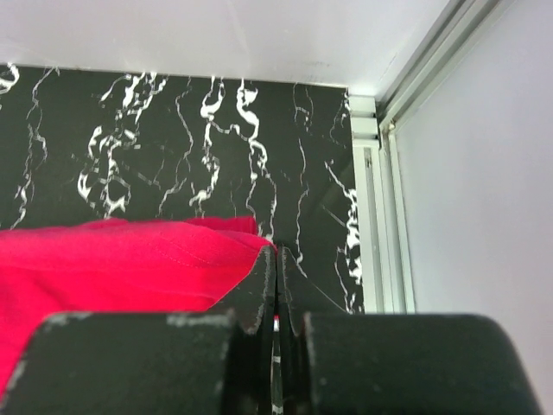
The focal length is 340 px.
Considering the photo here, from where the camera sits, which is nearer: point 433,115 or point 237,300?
point 237,300

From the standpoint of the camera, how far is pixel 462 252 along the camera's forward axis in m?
0.304

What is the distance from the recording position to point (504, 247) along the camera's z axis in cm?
25.4

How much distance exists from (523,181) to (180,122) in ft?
1.037

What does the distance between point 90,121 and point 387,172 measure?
13.25 inches

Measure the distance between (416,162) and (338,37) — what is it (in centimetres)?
16.2

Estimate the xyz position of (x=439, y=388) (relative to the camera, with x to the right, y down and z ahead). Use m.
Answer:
(0.014, 0.016, 0.030)

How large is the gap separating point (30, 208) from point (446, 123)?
41.1cm

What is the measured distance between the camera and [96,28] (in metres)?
0.316

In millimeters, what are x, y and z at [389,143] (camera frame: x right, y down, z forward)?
(135, -84, 416)

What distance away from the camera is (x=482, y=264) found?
27.8cm

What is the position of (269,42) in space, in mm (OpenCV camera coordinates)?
(-11, -167, 335)

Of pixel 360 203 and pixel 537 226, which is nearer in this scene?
pixel 537 226

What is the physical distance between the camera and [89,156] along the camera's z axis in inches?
13.46

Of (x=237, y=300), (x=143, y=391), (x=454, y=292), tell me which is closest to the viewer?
(x=143, y=391)

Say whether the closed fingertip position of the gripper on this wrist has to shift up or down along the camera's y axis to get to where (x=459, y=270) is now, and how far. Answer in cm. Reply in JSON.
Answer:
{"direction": "down", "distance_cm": 3.5}

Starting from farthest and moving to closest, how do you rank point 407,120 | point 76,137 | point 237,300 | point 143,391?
1. point 407,120
2. point 76,137
3. point 237,300
4. point 143,391

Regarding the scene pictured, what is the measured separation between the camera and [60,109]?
352 millimetres

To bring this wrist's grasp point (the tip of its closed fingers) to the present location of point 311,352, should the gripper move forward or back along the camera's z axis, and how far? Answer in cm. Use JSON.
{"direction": "back", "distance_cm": 11.6}

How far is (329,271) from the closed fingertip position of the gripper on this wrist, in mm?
200

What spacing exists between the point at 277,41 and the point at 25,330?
1.087ft

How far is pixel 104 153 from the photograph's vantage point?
34.5 cm

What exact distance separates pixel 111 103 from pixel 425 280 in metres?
0.392

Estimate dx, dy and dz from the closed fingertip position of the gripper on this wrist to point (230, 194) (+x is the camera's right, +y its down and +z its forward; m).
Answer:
(-0.049, -0.037, 0.199)

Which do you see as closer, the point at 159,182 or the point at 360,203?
the point at 159,182

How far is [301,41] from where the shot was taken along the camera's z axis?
1.094 feet

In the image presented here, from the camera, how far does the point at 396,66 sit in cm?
36.7
